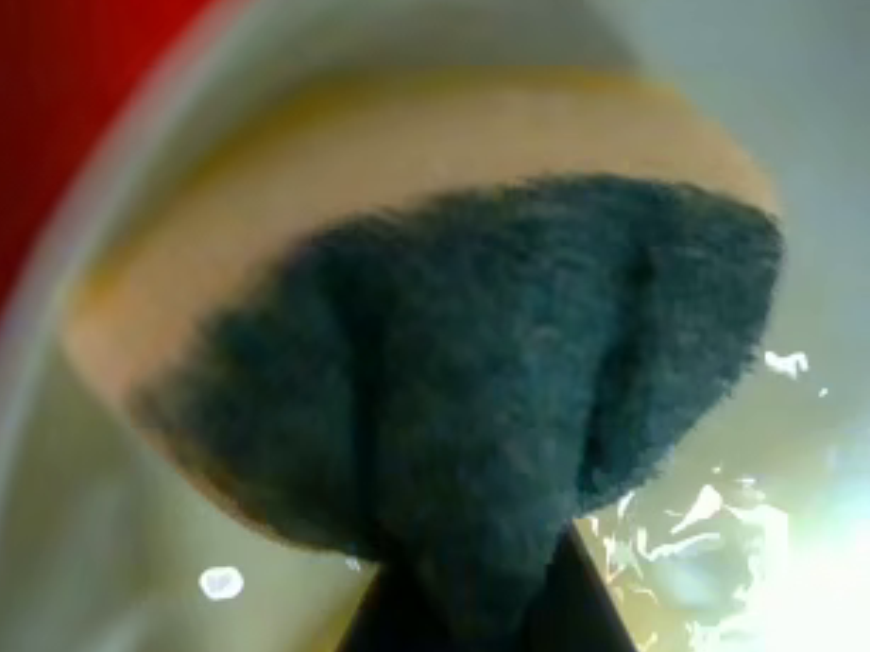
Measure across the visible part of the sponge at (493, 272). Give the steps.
Real span ≈ 5.7 cm
Endpoints: (271, 531), (654, 86)
Span in the image = √((654 − 271)² + (531 − 86)²) = 587 px
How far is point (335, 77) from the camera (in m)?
0.089
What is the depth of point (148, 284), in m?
0.085
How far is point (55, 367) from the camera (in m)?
0.088
